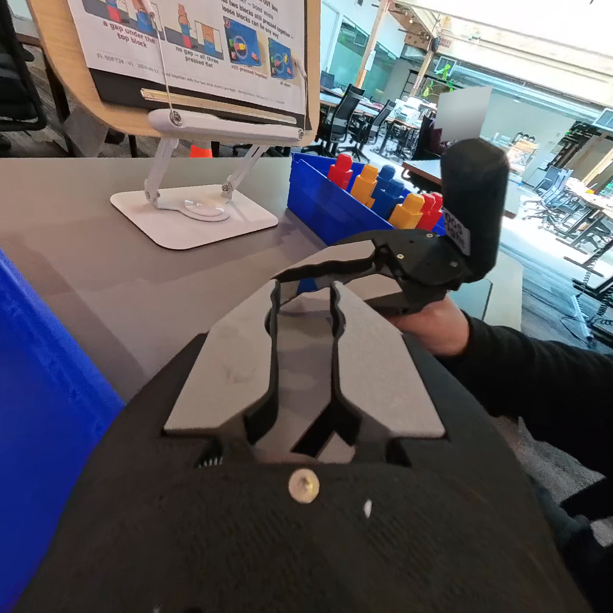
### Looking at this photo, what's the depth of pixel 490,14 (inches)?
Approximately 179.9 in

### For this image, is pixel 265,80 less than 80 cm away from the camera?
Yes

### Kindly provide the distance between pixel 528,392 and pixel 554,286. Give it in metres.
Approximately 3.796 m

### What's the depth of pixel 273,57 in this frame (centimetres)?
Approximately 32.7 cm

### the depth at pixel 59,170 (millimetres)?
Approximately 397 mm

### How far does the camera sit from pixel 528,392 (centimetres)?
Approximately 27.5 cm

